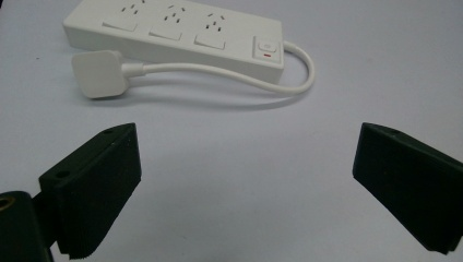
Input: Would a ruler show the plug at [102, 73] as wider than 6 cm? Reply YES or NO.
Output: NO.
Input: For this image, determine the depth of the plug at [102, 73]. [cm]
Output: 18.9 cm.
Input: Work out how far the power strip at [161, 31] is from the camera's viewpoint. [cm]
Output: 23.0 cm.
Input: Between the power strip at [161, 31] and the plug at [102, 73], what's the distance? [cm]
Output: 7.5 cm.
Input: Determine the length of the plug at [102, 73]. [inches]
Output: 2.0 in.
